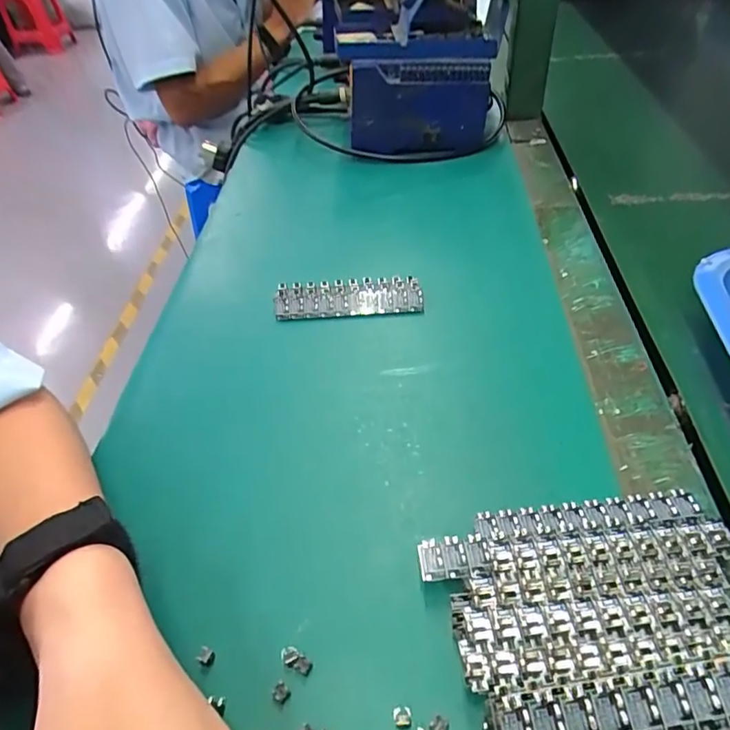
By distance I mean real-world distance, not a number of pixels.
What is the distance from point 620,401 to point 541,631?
0.16 metres

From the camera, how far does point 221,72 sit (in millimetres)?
1010

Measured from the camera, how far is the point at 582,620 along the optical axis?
8.72 inches

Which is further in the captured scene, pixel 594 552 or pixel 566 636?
pixel 594 552

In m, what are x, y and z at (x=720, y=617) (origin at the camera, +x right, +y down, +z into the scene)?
(0.143, 0.102, 0.217)

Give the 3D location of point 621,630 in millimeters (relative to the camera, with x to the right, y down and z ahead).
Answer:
(104, 107, 218)

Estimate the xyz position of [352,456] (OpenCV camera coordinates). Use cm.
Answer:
(-0.7, 5.3, 31.2)

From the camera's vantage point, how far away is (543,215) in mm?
487

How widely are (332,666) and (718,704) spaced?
0.15 meters

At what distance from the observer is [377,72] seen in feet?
1.74

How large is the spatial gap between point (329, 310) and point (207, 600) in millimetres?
215

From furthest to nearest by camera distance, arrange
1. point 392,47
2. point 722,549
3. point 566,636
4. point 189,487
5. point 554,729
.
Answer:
point 392,47 > point 189,487 > point 722,549 > point 566,636 > point 554,729

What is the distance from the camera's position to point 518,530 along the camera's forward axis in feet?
0.84

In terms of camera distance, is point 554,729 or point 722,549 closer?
point 554,729

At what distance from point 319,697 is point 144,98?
44.65 inches

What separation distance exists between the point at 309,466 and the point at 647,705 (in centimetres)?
18.9

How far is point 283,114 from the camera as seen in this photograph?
2.033 feet

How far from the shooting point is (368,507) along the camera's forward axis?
11.30 inches

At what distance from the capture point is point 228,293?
437mm

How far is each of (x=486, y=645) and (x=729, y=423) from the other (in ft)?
0.69

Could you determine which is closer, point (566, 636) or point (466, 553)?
point (566, 636)

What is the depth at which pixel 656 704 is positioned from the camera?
18.5 cm

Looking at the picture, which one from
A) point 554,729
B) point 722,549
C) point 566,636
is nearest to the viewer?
point 554,729
